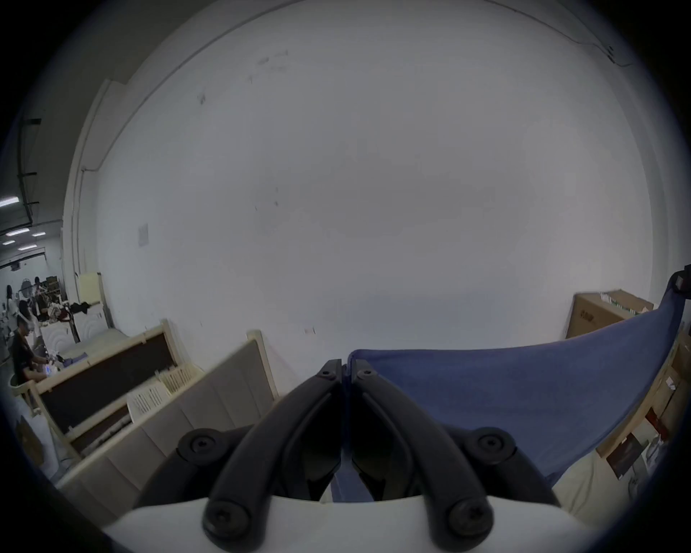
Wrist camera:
Question: Using depth, how far is pixel x=273, y=222 from pixel x=351, y=251, in inches? Leave out the unit.
Answer: 13.1

Question: Tell me which of pixel x=200, y=316 and pixel x=351, y=251 is more distant from the lens.
Answer: pixel x=200, y=316

Question: Is pixel x=273, y=222 in excess of 24 in from the lens? Yes or no?
Answer: yes

